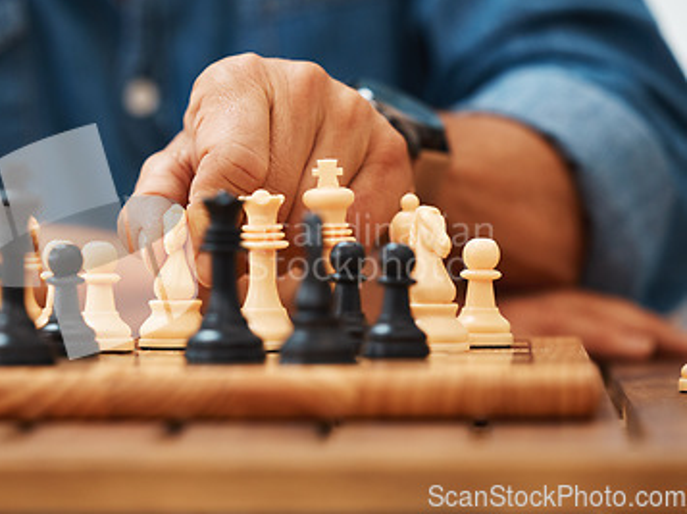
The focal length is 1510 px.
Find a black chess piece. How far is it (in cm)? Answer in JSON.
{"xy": [224, 295], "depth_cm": 53.5}
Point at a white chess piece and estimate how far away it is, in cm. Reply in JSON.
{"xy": [264, 268], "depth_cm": 57.9}
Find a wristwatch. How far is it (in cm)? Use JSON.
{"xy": [414, 133], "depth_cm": 65.6}
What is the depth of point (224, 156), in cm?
56.4
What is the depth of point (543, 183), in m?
0.867
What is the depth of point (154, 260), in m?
0.590
